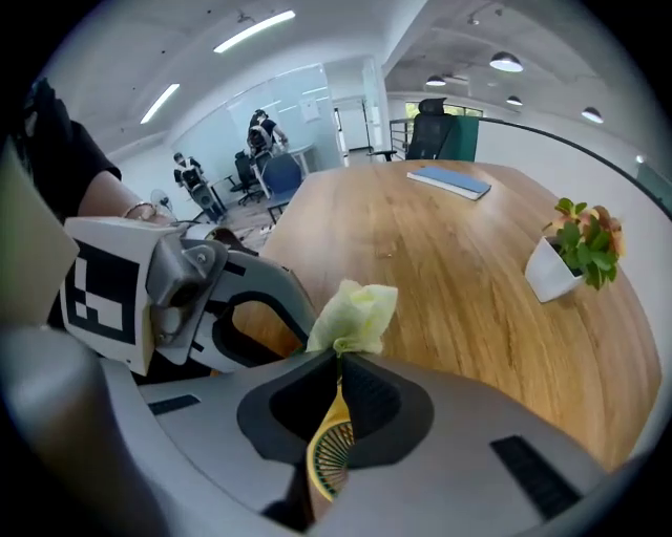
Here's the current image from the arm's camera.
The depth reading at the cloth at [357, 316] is 4.0 in.
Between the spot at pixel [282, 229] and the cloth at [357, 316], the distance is 11.9 in.
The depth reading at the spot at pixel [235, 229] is 96.7 in.
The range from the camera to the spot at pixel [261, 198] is 125.9 in.
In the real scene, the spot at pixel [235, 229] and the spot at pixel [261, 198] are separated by 46.3 in, point to point.
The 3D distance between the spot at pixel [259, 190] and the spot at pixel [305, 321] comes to 168.9 in.
